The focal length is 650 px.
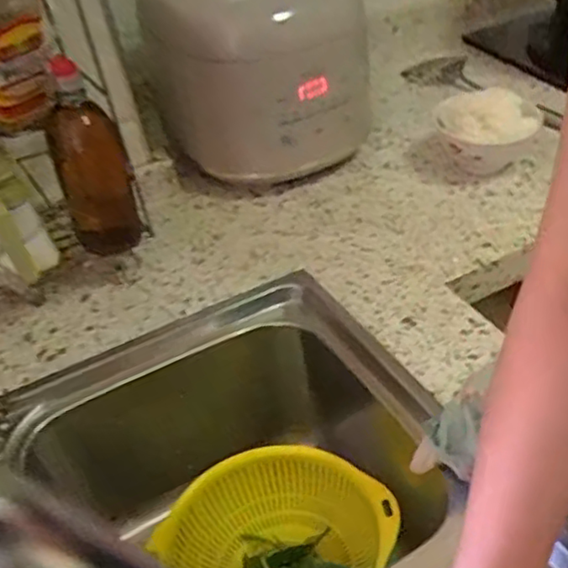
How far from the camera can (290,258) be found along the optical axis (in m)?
0.740

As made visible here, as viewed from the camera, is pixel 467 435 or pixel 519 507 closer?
pixel 519 507

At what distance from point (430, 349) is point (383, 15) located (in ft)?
2.438

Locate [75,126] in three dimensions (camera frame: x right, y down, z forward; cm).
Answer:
(-18.6, -13.4, 66.3)

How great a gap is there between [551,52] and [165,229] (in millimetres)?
729

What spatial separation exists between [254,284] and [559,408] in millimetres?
423

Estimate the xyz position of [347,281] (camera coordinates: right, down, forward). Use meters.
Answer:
(0.068, 0.002, 0.698)

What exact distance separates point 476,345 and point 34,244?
437mm

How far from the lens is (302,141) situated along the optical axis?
806 mm

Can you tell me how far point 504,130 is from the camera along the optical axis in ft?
2.579

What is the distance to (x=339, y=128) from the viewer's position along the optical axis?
0.841m

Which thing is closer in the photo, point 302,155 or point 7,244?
point 7,244

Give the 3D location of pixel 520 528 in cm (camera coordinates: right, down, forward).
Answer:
(13.5, 14.0, 34.2)

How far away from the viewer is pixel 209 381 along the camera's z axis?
686 mm

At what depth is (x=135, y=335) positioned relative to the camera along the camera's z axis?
0.665 metres

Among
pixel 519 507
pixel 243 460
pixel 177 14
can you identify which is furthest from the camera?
pixel 177 14

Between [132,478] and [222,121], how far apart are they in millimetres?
415

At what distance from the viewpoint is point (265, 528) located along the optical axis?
26.02 inches

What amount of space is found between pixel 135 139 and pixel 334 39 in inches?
9.97

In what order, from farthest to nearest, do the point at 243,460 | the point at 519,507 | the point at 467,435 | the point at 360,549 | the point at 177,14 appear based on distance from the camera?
the point at 177,14 > the point at 243,460 > the point at 360,549 > the point at 467,435 > the point at 519,507

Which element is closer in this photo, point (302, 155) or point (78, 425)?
point (78, 425)

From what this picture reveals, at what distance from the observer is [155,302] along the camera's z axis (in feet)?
2.308

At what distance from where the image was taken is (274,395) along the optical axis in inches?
28.49
